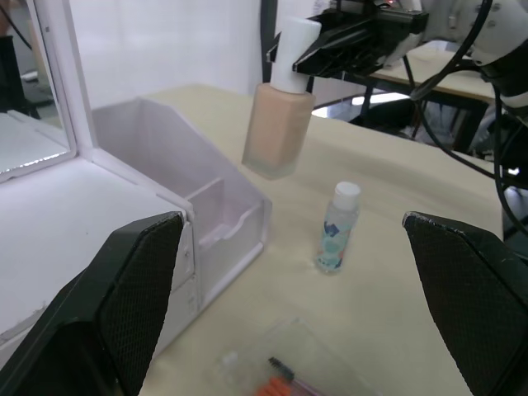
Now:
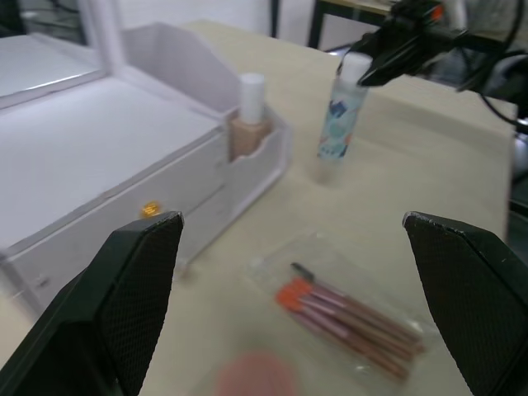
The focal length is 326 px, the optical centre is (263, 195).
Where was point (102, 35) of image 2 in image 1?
[72, 118]
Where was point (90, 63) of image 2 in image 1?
[61, 143]
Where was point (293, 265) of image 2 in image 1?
[271, 360]
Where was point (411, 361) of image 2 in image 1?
out of view
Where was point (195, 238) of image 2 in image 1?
hidden
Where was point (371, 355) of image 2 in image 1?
out of view
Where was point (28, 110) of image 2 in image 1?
out of view
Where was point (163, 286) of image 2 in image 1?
on the gripper
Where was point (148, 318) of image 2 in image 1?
on the gripper
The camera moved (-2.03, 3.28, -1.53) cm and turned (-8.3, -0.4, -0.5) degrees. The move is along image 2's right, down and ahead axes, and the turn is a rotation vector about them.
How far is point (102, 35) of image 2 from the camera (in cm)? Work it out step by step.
Match in image 1: (72, 118)
Lens distortion: small
Corrected for the turn = (72, 118) rotated by (8.3, 0.4, 0.5) degrees = (67, 65)
Disparity in x = 67 − 102 = -35 px
Pixels from centre = 67 − 263 = -196 px
Depth = (focal length × move right − pixels from centre × move ahead) ÷ disparity = (326 × (-2.03) − (-196) × (-1.53)) ÷ (-35) = (-661.78 − 299.88) ÷ (-35) = -961.66 ÷ (-35) = 27.5 cm
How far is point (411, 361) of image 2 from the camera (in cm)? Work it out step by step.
Match in image 1: out of view, so can't triangulate
Depth ≈ 23.6 cm
